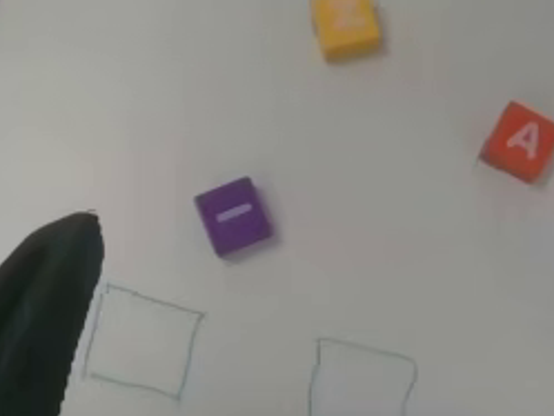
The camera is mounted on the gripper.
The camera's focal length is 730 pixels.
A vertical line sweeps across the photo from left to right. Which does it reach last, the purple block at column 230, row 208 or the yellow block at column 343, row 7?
the yellow block

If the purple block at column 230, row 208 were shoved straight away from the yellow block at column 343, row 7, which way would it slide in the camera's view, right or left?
left

